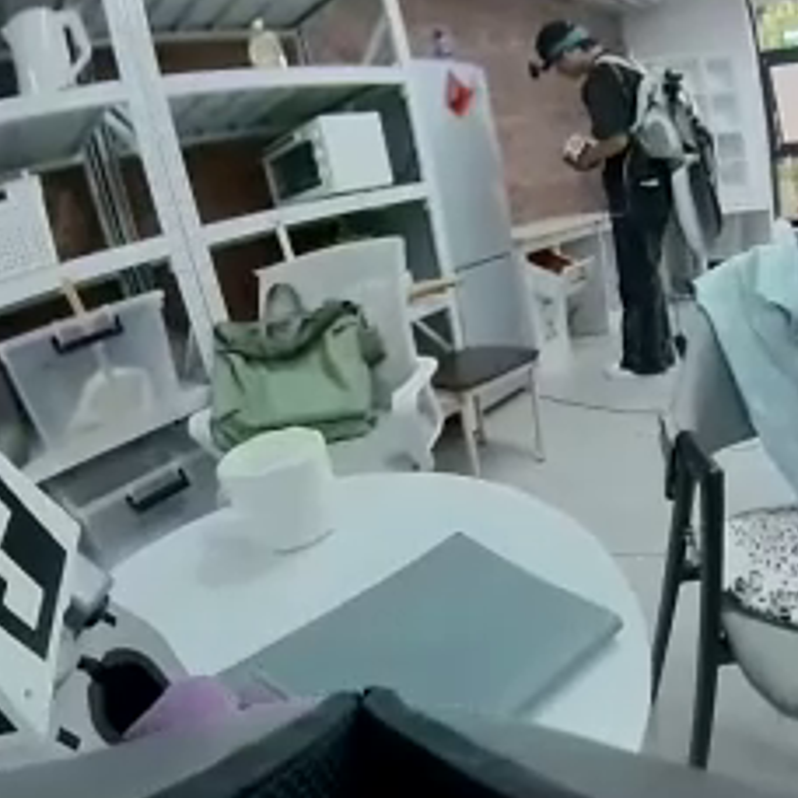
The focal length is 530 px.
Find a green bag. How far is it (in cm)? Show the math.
Pixel: (295, 369)
Edge pixels: (215, 369), (372, 369)
Apparent span = 372 - 215 = 157 px
Physical span ≈ 42.9 cm
Depth = focal length · physical span / apparent span = 530 · 42.9 / 157 = 144.8 cm
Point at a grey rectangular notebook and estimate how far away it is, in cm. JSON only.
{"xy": [460, 631], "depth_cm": 31.5}
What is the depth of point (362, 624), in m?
0.344
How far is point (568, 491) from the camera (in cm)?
164.8
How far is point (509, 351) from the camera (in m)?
1.829
